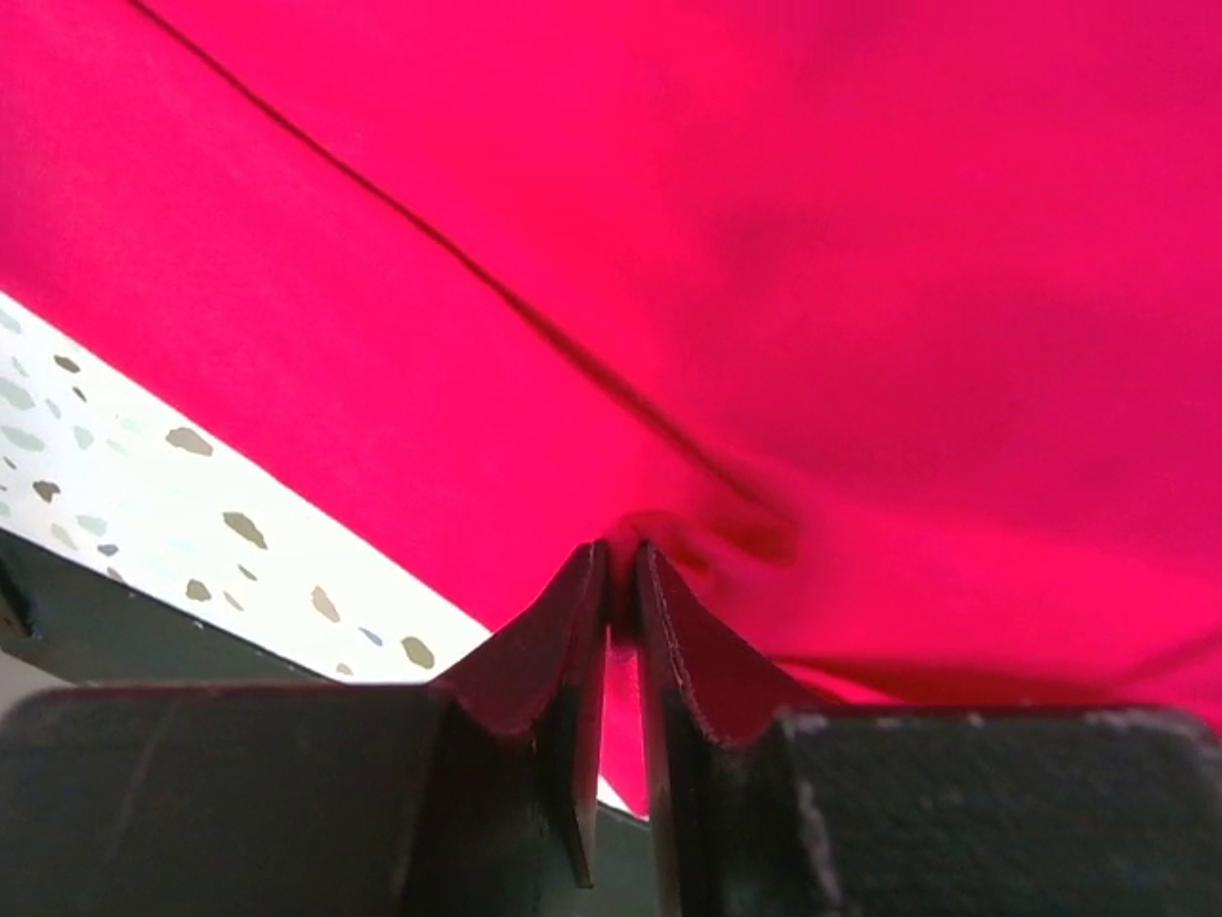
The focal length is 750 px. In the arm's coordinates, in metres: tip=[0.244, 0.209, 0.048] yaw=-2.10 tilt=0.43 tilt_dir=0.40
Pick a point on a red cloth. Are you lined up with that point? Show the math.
Red cloth: pixel (888, 249)
Where the gripper would land: (676, 457)
Offset right in the picture ≈ 0.038 m
Offset up in the picture ≈ 0.056 m
Picture right, in the arm's axes = (cos(yaw), sin(yaw)) = (cos(-2.10), sin(-2.10)) = (-0.505, -0.863)
Picture up, in the arm's axes = (-sin(yaw), cos(yaw)) = (0.863, -0.505)
Move = offset right × picture right + offset up × picture up = 0.038 × (-0.505, -0.863) + 0.056 × (0.863, -0.505) = (0.029, -0.061) m
Goal = tip + move = (0.244, 0.209) + (0.029, -0.061) = (0.273, 0.148) m
Distance to move = √(0.029² + (-0.061)²) = 0.068 m
Lined up (within 0.02 m)? 0.068 ≥ 0.02, so no
